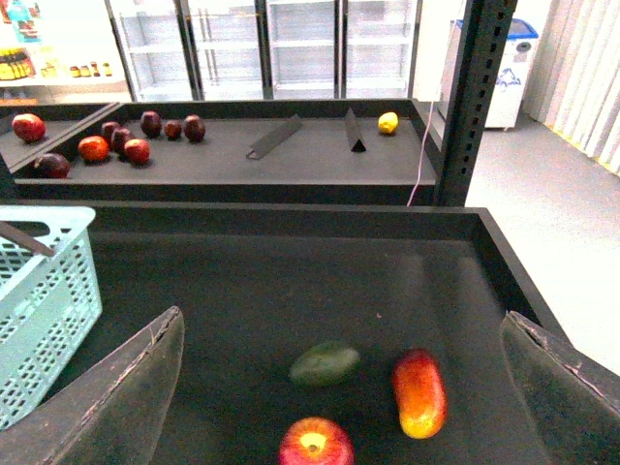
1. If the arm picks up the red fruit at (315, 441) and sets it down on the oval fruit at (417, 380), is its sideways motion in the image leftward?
no
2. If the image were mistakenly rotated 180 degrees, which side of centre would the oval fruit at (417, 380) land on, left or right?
left
